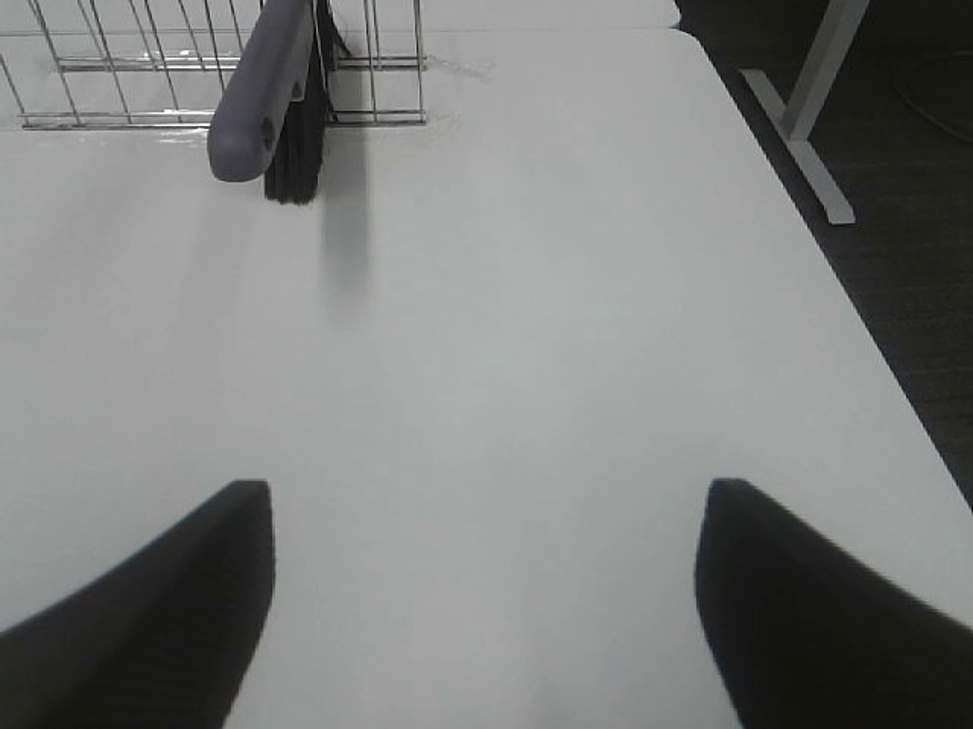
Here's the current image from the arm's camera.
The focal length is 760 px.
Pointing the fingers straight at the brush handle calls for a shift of 10 cm to the left and 6 cm up.
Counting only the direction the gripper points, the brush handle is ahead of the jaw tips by 31 cm.
